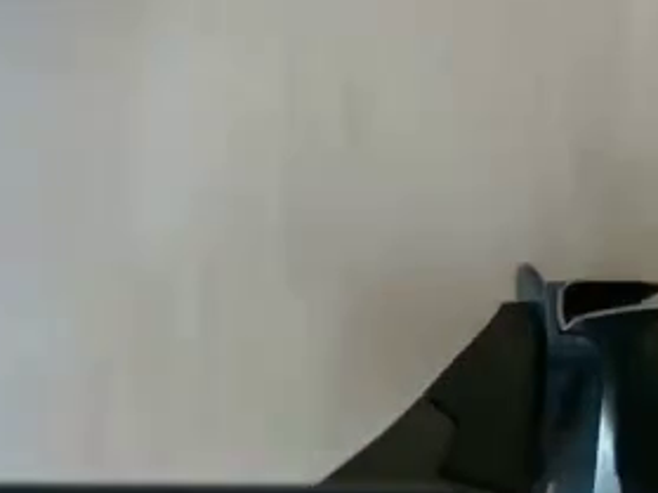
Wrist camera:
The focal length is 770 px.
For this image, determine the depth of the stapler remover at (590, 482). 3.8 in
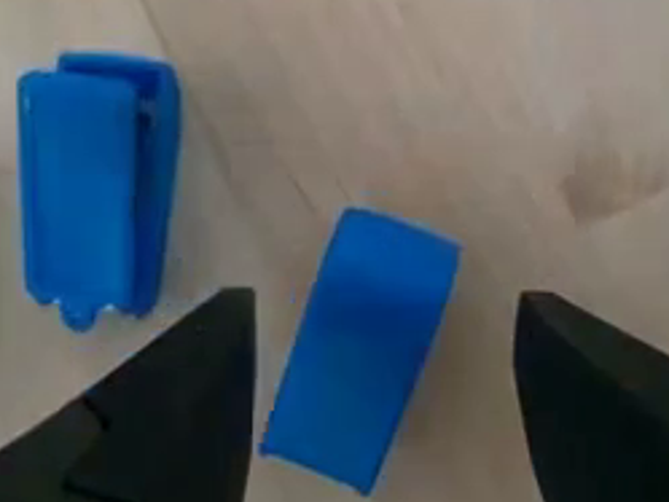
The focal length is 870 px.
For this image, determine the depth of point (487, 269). 5.4 in
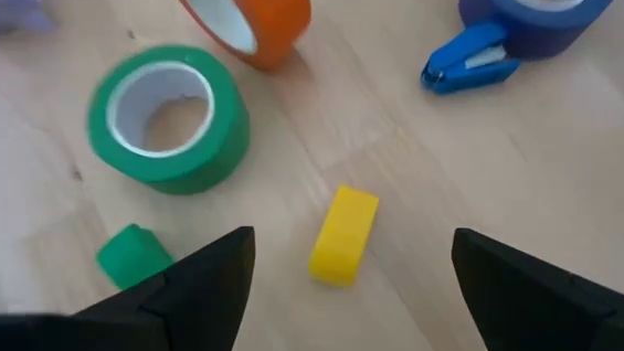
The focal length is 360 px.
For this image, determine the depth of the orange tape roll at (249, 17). 5.4 in
